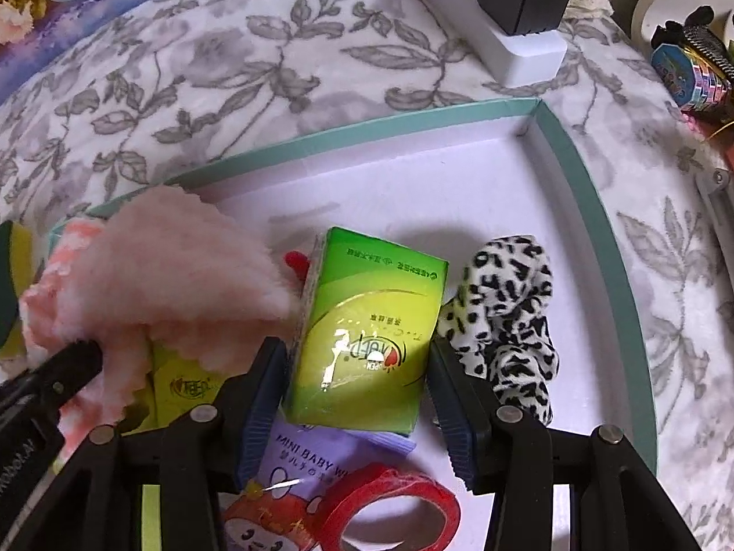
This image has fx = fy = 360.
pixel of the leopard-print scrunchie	508,307
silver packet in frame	No
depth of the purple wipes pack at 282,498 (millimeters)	111
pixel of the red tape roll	392,522
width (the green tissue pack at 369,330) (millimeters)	41
